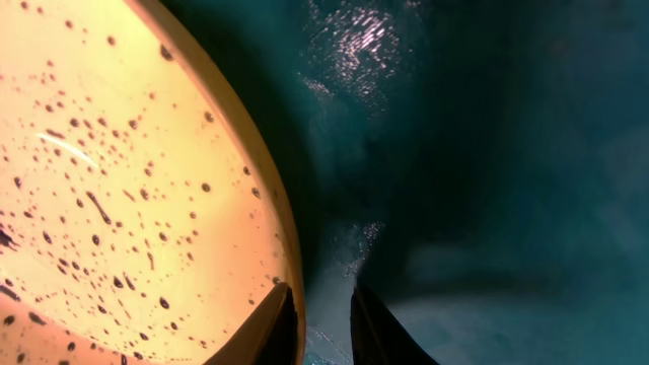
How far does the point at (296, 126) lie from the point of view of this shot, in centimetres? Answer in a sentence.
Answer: The point at (296, 126) is at a depth of 7.4 cm.
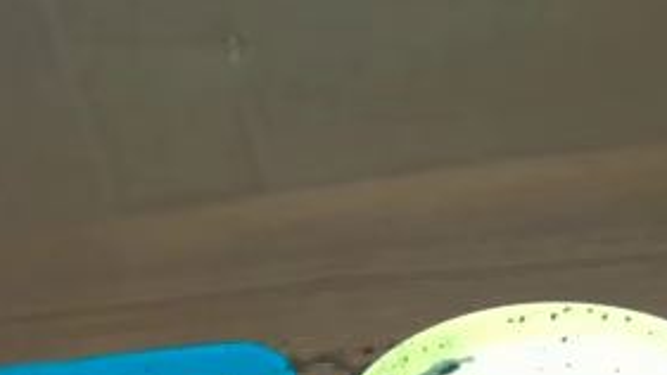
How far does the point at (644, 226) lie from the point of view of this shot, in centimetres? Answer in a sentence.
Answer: The point at (644, 226) is at a depth of 48.3 cm.
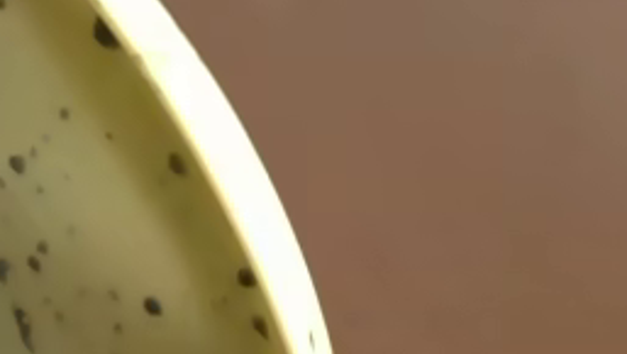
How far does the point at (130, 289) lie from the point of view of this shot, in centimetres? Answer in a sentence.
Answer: The point at (130, 289) is at a depth of 9.7 cm.
